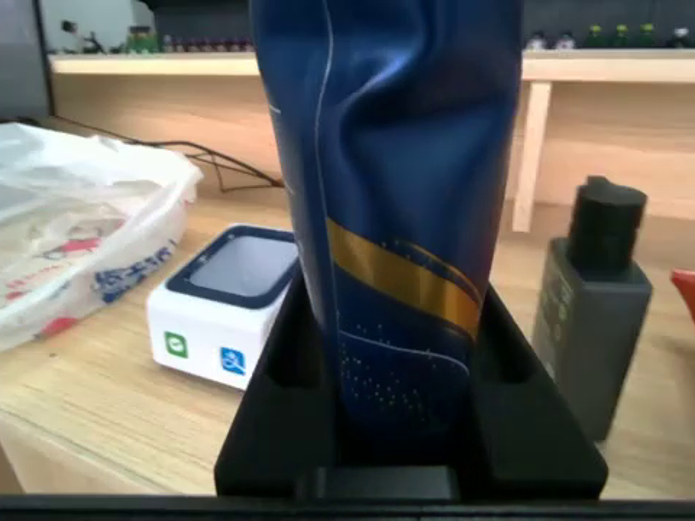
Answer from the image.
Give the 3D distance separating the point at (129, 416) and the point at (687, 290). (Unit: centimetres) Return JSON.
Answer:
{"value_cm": 37.1}
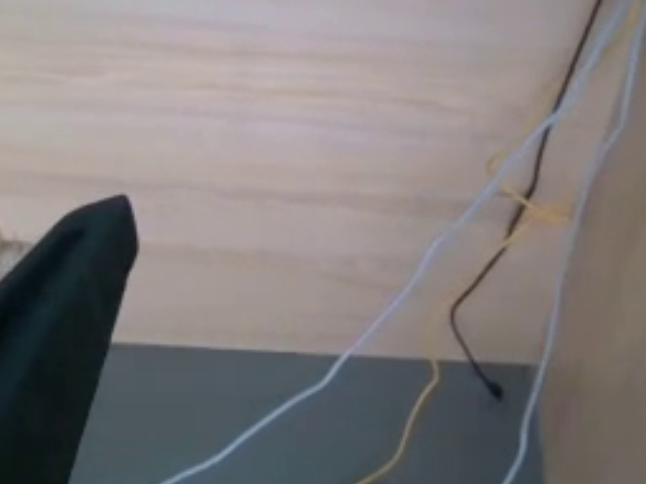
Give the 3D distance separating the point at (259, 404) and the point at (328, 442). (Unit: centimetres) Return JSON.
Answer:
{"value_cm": 10.9}
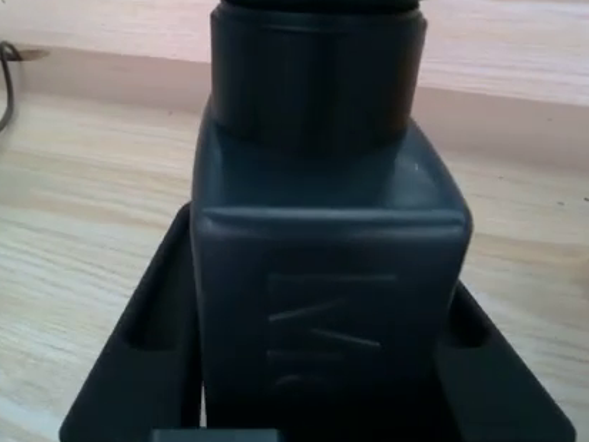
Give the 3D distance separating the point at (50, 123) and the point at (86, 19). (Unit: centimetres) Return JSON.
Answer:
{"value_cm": 20.3}
